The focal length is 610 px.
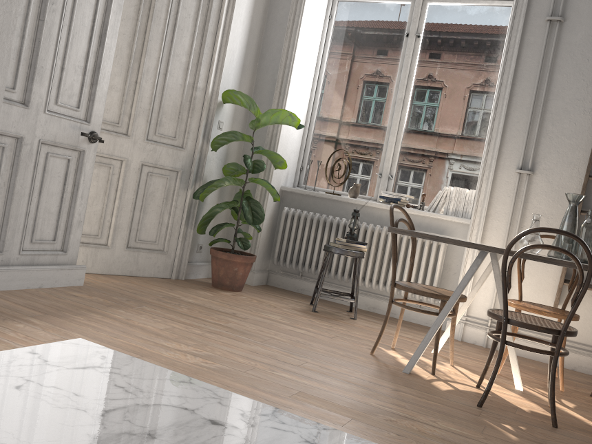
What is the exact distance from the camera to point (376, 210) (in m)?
5.37

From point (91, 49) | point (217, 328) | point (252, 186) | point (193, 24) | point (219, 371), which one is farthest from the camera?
point (252, 186)

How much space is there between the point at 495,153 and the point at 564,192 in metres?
0.57

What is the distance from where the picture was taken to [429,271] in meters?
4.96

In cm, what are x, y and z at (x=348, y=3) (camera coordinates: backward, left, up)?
(-583, -50, 210)

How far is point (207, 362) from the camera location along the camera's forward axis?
2.87 metres

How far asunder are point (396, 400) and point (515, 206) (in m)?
2.36

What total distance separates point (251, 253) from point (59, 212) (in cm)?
179

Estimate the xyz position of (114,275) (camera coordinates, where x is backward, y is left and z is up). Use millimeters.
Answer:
(-4689, 1395, -413)

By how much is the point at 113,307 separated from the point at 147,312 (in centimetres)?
20

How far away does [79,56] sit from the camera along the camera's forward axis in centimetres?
378

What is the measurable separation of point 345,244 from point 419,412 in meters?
2.25

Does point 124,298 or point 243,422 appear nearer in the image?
point 243,422

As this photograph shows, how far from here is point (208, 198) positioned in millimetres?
5296

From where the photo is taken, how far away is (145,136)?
470 centimetres

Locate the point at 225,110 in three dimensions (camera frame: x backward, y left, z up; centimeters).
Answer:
(-529, 61, 97)

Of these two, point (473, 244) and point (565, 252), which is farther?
point (473, 244)

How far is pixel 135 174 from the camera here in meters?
4.69

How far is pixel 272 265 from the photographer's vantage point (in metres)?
5.77

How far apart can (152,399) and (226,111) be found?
4351 millimetres

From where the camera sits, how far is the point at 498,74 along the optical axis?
17.1 ft

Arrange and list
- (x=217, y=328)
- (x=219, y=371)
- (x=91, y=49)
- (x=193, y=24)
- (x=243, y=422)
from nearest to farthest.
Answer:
1. (x=243, y=422)
2. (x=219, y=371)
3. (x=217, y=328)
4. (x=91, y=49)
5. (x=193, y=24)

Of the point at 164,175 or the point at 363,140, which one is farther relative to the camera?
the point at 363,140
